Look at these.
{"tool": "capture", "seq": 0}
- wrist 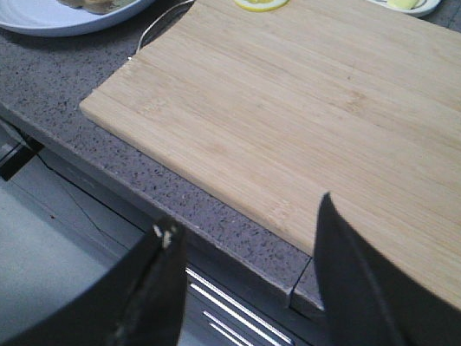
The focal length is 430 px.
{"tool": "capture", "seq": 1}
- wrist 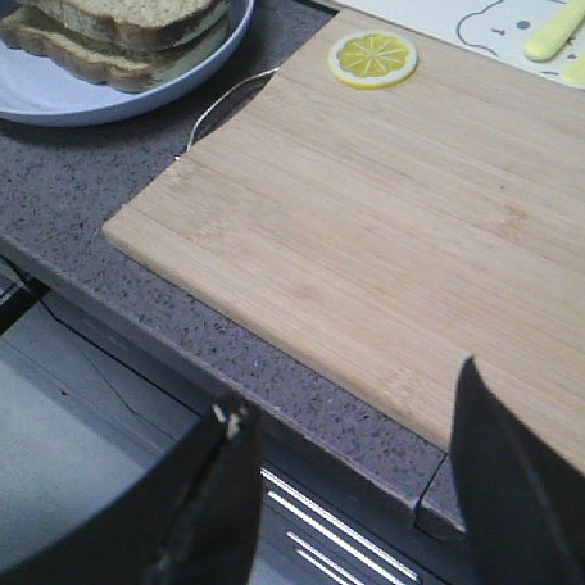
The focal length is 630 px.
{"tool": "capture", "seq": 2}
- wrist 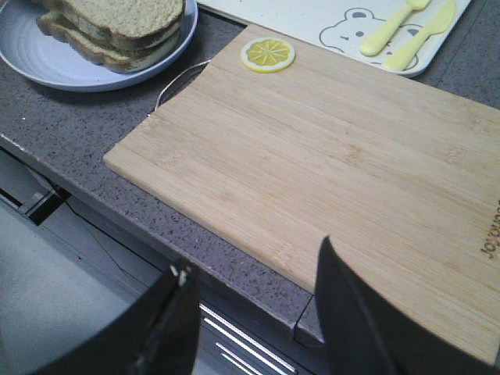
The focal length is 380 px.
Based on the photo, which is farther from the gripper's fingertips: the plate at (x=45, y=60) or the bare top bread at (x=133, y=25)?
plate

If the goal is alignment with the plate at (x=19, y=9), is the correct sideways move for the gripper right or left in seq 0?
left

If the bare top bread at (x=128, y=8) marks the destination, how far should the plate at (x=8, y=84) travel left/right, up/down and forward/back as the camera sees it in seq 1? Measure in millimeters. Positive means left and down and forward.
-97, -36, -42

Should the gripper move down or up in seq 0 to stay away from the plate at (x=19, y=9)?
down

